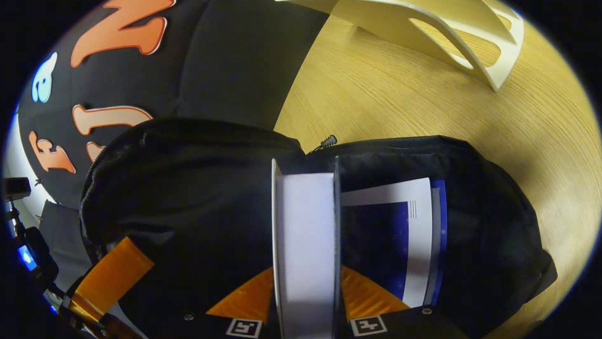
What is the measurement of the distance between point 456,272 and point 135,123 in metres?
0.732

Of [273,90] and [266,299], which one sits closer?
[266,299]

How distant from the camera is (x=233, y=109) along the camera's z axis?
552mm

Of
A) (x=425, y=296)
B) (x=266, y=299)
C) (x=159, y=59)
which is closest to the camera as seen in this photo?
(x=266, y=299)

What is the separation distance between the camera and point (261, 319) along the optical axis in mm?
68

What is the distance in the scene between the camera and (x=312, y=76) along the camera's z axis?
456 mm

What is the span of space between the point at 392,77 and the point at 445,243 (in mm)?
237

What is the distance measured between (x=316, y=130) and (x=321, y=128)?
0.020 metres

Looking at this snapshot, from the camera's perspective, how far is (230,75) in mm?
454

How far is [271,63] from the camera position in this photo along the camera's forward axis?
47.2 cm

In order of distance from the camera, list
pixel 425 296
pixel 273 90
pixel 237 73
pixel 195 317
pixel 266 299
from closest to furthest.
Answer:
pixel 195 317, pixel 266 299, pixel 425 296, pixel 237 73, pixel 273 90

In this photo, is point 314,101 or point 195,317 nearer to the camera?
point 195,317

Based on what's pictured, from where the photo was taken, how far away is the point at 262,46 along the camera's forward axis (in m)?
0.417

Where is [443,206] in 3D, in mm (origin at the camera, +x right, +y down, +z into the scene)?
(119, 33, 136)

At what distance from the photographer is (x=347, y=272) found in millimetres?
120

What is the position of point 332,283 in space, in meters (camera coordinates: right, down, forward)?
(0.018, 0.072, 0.096)

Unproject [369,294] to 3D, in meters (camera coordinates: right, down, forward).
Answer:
(0.038, 0.078, 0.088)

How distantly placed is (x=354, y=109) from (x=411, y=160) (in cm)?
16.8

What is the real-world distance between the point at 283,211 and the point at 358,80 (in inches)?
11.44

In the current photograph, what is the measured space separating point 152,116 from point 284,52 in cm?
41.0

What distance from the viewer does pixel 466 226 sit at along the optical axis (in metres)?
0.127

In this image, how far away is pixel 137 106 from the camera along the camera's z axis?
38.8 cm

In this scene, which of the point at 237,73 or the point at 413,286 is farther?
the point at 237,73
